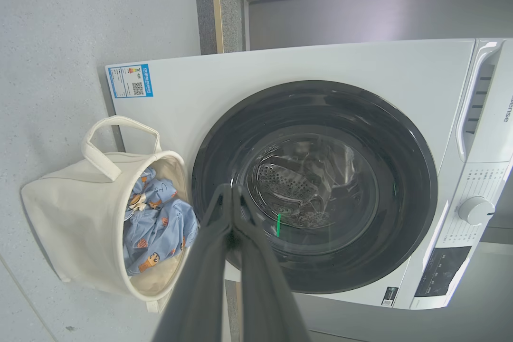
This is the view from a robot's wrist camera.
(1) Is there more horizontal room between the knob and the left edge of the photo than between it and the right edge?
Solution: yes
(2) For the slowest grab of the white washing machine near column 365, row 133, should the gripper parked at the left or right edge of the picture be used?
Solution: left
